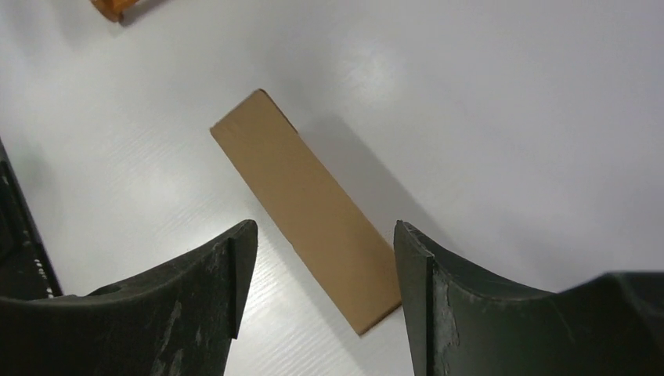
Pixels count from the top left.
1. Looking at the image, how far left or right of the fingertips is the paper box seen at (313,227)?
1.1 cm to the left
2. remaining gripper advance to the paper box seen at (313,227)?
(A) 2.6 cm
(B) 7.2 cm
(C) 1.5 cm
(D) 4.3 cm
(D) 4.3 cm
